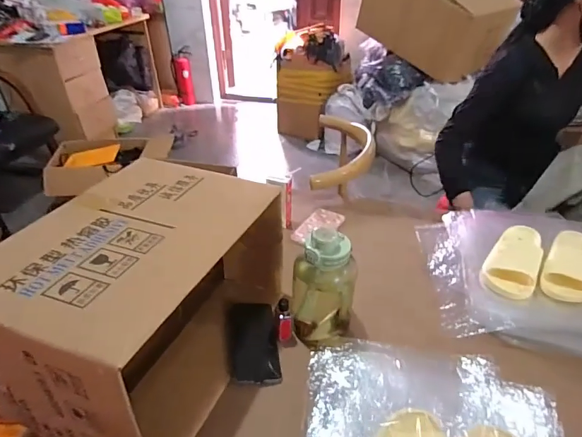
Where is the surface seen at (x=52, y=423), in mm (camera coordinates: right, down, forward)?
(-305, 264, 517)

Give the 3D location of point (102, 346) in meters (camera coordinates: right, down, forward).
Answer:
(-0.189, 0.131, 0.410)

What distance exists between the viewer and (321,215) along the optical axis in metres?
1.078

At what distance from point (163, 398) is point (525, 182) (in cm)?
120.9

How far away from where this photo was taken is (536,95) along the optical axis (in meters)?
1.222

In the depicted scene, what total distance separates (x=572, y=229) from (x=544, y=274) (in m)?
0.272

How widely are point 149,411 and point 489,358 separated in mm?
559

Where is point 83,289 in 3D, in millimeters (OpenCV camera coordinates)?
(-244, 85, 487)

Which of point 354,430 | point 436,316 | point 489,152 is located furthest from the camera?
point 489,152

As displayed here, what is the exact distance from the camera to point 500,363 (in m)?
0.663

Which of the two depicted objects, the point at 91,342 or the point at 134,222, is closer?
the point at 91,342

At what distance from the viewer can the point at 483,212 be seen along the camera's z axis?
1.058 m

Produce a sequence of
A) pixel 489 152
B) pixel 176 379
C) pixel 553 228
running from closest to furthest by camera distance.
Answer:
1. pixel 176 379
2. pixel 553 228
3. pixel 489 152

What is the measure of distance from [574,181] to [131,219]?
1.131 metres

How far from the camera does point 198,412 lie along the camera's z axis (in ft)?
2.018

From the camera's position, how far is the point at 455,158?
1.313m

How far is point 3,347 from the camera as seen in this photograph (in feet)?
1.526

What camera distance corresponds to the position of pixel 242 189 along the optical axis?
0.692 m

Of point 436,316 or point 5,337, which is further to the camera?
point 436,316

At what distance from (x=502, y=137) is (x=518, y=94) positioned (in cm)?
12.6

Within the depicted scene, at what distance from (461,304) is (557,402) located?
0.235 meters

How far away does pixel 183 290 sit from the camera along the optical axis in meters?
0.488

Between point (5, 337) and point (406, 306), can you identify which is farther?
point (406, 306)
